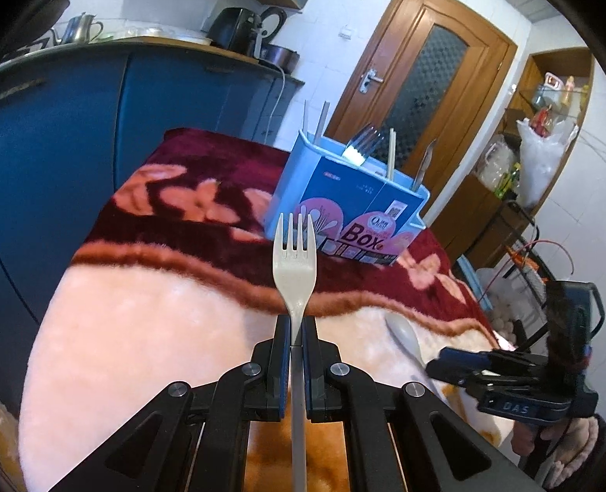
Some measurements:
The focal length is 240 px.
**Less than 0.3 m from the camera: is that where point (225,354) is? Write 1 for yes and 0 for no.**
1

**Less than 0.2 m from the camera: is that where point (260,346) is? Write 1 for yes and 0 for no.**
1

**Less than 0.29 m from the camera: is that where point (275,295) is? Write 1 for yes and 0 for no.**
1

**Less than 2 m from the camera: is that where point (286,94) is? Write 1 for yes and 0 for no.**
1

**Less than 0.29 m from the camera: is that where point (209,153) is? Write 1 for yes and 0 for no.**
0

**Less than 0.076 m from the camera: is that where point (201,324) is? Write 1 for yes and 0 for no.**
0

